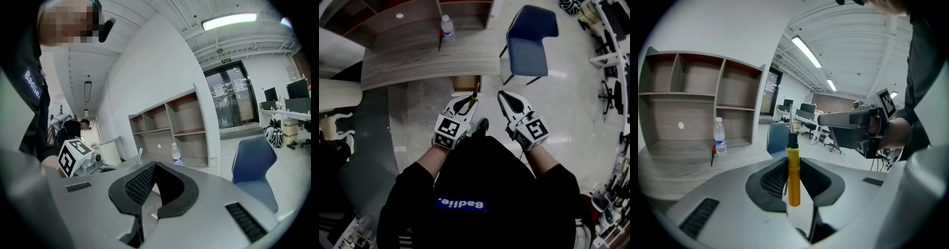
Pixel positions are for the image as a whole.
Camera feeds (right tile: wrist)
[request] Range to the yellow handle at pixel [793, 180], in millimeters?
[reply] 91
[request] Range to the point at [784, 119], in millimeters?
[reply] 3787
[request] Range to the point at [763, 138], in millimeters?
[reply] 2081
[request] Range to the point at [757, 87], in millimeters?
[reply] 455
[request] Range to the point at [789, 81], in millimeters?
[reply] 3752
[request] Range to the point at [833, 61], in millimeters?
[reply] 1775
